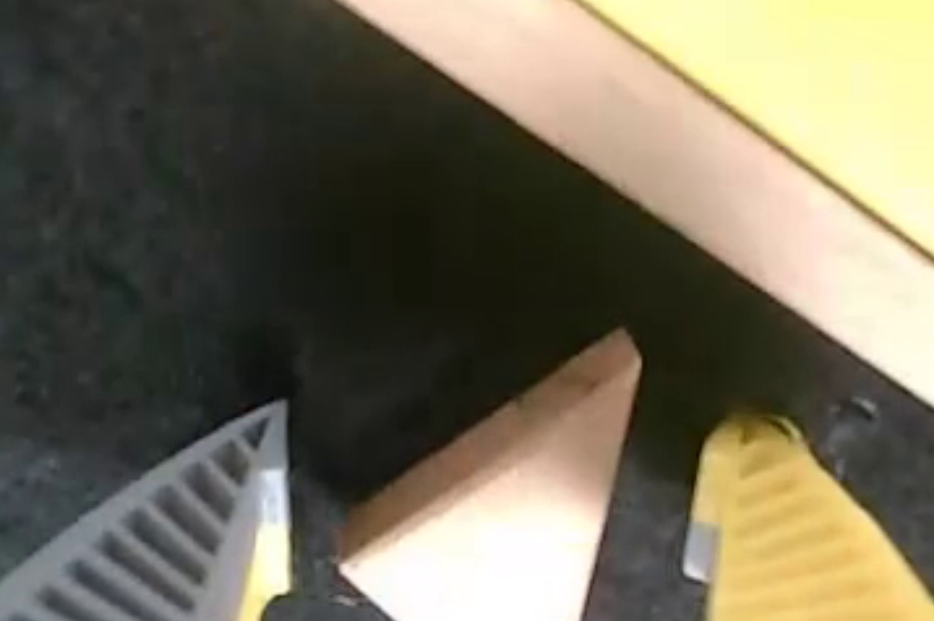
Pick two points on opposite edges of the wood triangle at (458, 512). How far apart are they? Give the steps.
Actual span ≈ 2.3 cm
Edge pixels: (378, 493), (598, 546)
Span in pixels = √((598 - 378)² + (546 - 493)²) = 226 px
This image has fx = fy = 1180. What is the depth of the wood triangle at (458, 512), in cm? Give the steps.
Distance = focal length · actual span / span in pixels = 1180 · 2.3 / 226 = 12.0 cm
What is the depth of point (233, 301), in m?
0.11
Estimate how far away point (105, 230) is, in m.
0.10
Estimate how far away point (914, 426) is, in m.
0.11
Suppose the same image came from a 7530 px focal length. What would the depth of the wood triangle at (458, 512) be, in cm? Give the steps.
Distance = focal length · actual span / span in pixels = 7530 · 2.3 / 226 = 76.6 cm
